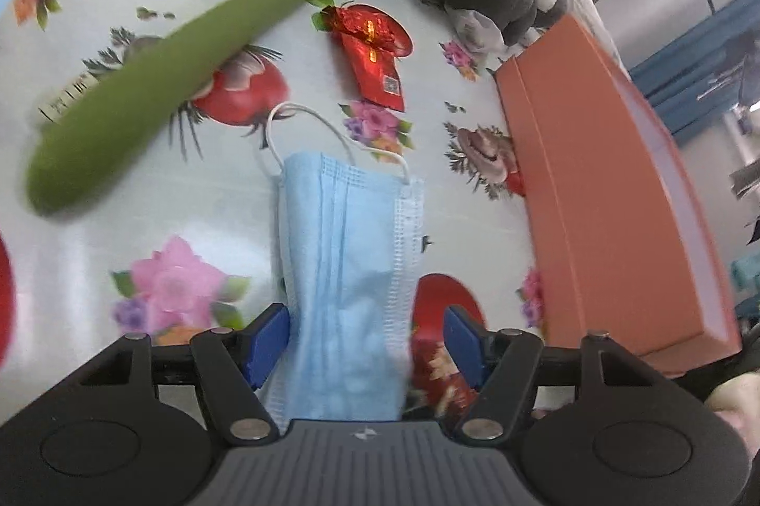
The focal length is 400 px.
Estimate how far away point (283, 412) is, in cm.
14.1
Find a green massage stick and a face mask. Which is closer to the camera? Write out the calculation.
Green massage stick: at (101, 134), depth ≈ 13.1 cm
Face mask: at (349, 224), depth ≈ 17.9 cm
Compare the depths: 13.1 < 17.9
Closer: green massage stick
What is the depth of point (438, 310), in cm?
22.2
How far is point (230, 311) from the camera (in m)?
0.159
